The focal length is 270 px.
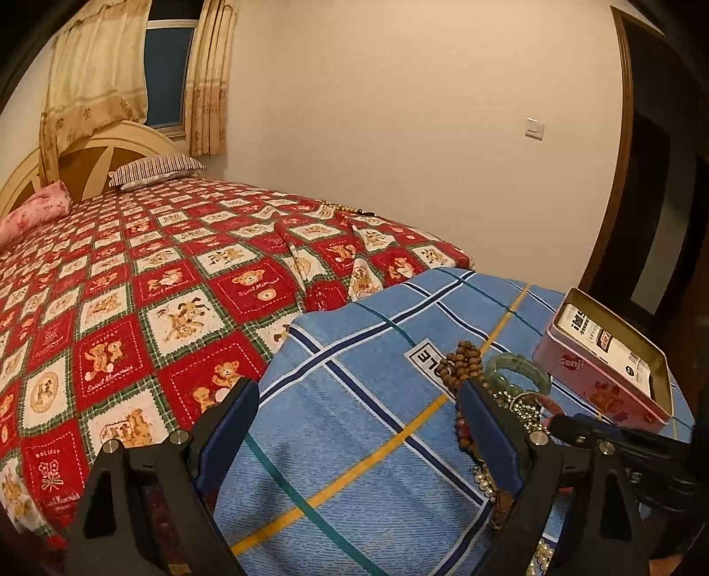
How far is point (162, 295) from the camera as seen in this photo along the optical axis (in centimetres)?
25.0

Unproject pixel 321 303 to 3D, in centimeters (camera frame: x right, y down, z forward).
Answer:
(-3.7, -0.2, 28.7)

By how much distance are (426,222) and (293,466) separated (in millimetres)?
1448

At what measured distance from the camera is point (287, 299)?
285 millimetres

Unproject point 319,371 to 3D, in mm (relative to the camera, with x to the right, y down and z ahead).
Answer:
(-26, 45, 182)

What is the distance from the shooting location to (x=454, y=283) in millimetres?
328

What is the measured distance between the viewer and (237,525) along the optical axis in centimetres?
9.2

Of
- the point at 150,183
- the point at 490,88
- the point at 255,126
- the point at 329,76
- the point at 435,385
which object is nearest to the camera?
the point at 435,385

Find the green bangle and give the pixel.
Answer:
(518, 369)

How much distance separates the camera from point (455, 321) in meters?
0.27

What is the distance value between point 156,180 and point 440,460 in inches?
66.05

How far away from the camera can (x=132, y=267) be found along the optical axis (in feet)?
1.00

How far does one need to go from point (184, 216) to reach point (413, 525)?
2.378 feet

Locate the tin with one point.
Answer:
(589, 385)

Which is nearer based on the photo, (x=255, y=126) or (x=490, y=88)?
(x=490, y=88)

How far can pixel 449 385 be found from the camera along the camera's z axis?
198mm

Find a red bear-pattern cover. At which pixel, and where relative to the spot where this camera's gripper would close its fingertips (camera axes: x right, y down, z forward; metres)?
(133, 287), offset (-0.279, -0.057, 0.124)

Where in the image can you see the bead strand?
(461, 358)

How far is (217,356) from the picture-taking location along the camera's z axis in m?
0.21

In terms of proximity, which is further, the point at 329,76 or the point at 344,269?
the point at 329,76

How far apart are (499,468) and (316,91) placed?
6.704ft
